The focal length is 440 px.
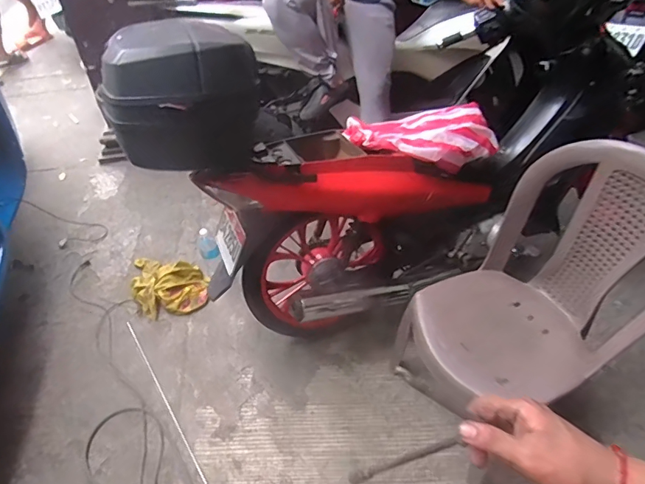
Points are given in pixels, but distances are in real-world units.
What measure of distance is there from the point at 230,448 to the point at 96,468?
0.443m

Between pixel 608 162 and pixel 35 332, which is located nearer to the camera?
pixel 608 162

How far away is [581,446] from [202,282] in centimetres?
161.1

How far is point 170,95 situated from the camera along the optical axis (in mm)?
846

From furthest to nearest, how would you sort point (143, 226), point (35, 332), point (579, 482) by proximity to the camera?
point (143, 226) > point (35, 332) > point (579, 482)

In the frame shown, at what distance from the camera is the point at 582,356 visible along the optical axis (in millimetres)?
1147

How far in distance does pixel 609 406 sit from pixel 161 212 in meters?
1.999

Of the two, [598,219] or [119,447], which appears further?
[119,447]

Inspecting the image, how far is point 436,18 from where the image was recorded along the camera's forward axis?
211.5 cm

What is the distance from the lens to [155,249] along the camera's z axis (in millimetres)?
2032

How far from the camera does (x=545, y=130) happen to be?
5.083ft

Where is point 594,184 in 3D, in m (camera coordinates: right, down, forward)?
(0.631, -0.134, 1.101)

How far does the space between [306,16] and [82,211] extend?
1.466 m

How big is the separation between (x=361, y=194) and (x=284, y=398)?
766 mm

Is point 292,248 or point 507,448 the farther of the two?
point 292,248

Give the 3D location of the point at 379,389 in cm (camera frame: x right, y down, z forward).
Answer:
(19.4, 50.9, 155.8)

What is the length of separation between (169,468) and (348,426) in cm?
58.8

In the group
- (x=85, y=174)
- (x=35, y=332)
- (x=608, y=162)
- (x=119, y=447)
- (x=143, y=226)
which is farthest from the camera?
(x=85, y=174)

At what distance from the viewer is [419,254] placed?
65.16 inches

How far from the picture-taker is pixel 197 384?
1566mm

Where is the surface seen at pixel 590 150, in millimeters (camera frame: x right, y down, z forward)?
(599, -207, 1060)

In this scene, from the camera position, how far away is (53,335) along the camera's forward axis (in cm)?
170.5

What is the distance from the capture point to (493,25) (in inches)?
53.51
